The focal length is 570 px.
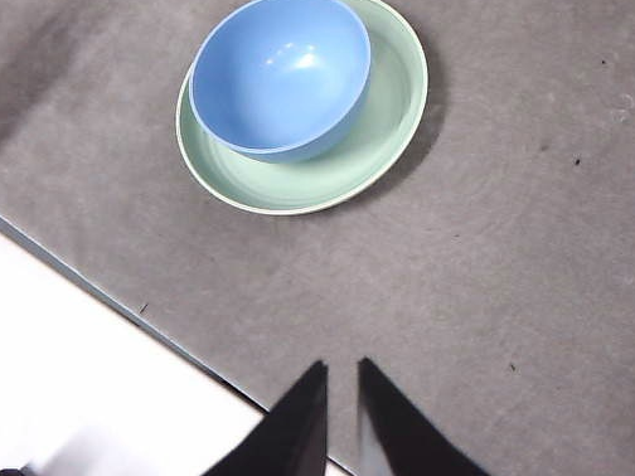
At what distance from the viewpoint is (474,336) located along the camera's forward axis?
36.0 centimetres

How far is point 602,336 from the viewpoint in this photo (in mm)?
341

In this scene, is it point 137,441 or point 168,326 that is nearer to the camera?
point 137,441

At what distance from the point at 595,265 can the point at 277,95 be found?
0.870 ft

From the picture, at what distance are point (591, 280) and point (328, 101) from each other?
22.8 centimetres

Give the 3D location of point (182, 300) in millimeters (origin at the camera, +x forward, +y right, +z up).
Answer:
(426, -100, -46)

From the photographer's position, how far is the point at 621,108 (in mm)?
387

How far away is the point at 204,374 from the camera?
0.401 metres

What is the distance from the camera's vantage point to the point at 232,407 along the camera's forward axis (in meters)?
0.387

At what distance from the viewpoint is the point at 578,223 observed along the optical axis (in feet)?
1.207

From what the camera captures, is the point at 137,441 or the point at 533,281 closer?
the point at 533,281

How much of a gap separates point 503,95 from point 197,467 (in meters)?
0.337

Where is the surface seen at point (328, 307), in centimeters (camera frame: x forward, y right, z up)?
(39.3, 0.7, -4.9)

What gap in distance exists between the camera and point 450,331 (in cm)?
36.6

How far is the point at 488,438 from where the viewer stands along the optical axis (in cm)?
33.8

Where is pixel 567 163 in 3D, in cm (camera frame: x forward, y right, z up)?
(38.4, 17.1, 5.1)

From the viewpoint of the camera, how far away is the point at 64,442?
409mm

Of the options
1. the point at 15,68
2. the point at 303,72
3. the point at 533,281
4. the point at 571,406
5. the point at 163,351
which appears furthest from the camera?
the point at 15,68

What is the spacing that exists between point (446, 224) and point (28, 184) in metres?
0.359

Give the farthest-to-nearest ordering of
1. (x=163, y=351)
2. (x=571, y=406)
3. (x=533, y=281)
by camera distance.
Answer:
(x=163, y=351) > (x=533, y=281) > (x=571, y=406)

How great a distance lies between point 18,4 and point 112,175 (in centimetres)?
25.0

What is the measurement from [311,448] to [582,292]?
309 mm

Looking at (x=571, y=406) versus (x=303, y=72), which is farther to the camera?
(x=303, y=72)
